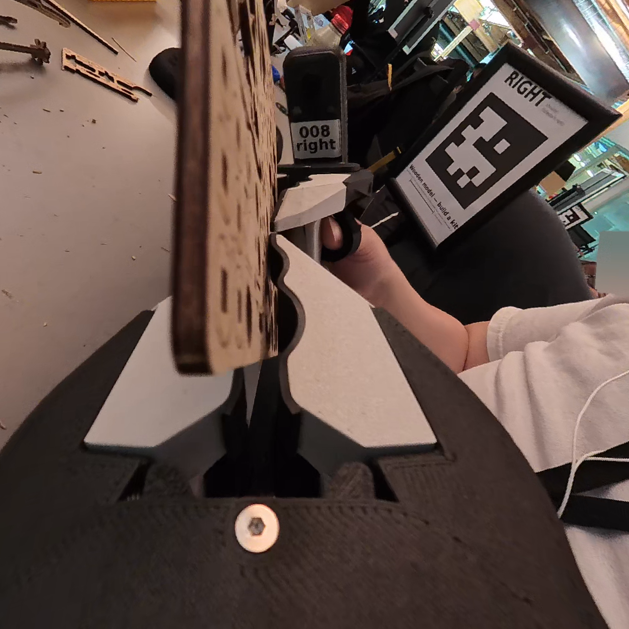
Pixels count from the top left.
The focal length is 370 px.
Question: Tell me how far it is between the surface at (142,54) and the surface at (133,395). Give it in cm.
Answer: 46.2

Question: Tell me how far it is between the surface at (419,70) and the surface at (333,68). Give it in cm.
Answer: 121.3

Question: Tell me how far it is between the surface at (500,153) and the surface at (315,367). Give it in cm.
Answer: 71.7

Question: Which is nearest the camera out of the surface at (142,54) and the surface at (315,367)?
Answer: surface at (315,367)

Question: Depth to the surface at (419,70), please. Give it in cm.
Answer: 120.6

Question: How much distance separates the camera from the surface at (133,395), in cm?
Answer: 7.2

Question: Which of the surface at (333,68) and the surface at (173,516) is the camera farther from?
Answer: surface at (333,68)

